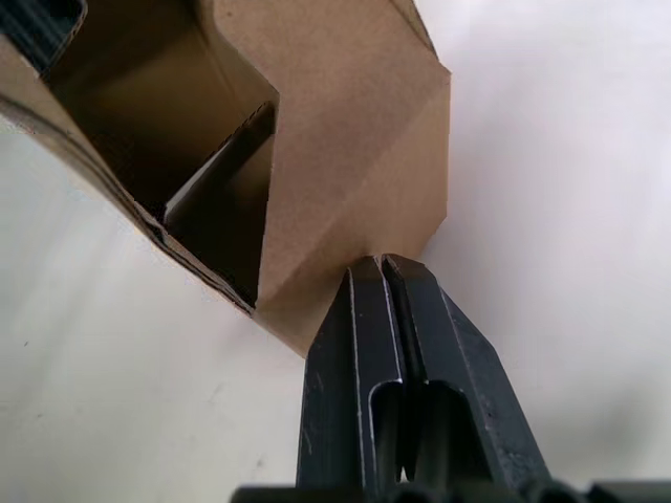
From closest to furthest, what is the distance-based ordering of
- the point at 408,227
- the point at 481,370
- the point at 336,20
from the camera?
the point at 481,370 < the point at 336,20 < the point at 408,227

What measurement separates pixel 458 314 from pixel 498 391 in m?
0.014

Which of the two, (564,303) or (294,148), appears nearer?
(294,148)

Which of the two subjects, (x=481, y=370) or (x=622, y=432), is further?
(x=622, y=432)

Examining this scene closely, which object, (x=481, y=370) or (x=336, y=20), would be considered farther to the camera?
(x=336, y=20)

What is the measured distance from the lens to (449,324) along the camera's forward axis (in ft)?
0.222

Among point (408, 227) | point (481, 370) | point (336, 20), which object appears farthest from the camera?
point (408, 227)

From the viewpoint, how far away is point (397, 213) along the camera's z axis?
102 millimetres

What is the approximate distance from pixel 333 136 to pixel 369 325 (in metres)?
0.039

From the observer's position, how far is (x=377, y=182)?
8.8cm

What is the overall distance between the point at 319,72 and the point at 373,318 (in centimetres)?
5.0

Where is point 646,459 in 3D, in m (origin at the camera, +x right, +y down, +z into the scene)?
(0.072, 0.049, 0.094)

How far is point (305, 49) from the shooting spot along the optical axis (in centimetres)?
8.2

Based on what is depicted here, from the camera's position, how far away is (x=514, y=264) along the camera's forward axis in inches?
4.74

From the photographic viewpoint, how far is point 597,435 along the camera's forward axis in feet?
0.319

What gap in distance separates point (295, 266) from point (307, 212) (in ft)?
0.036

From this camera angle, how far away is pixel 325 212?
8.1cm

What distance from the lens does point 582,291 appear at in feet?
0.373

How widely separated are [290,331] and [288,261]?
0.70 inches

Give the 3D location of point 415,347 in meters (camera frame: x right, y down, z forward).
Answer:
(0.012, 0.015, 0.063)

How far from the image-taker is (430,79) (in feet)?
0.298

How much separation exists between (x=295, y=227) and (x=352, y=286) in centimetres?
1.6

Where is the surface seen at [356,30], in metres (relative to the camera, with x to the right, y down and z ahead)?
(0.004, -0.045, 0.084)
